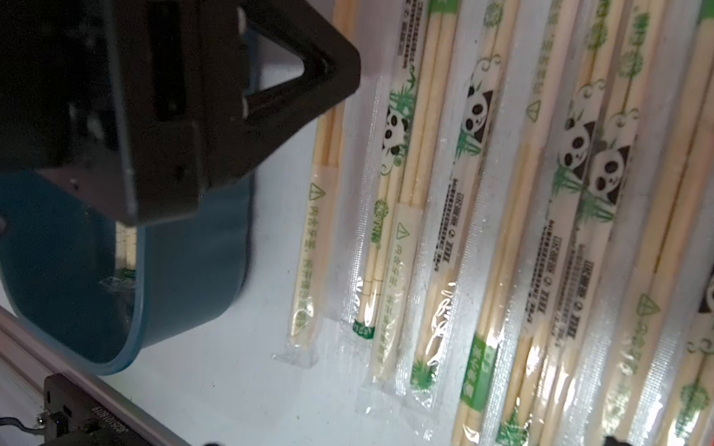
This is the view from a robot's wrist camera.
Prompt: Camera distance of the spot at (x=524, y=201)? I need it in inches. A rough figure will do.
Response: 6 in

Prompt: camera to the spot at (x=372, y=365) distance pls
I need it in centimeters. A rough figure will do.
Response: 20 cm

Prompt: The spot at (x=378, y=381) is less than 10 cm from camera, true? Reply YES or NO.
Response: NO

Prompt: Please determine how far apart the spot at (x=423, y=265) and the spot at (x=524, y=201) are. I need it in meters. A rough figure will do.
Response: 0.05 m

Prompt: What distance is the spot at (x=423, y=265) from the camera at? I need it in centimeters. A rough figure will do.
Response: 18 cm

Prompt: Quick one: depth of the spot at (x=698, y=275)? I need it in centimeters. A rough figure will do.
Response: 12 cm

